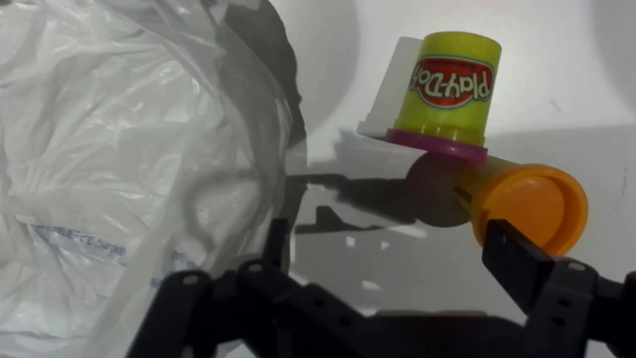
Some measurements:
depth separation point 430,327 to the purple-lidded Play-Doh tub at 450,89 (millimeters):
71
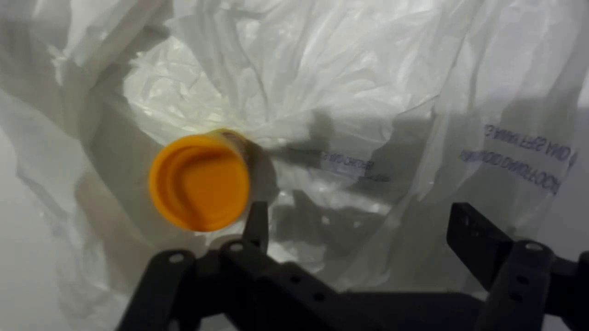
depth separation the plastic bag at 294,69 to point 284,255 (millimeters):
32
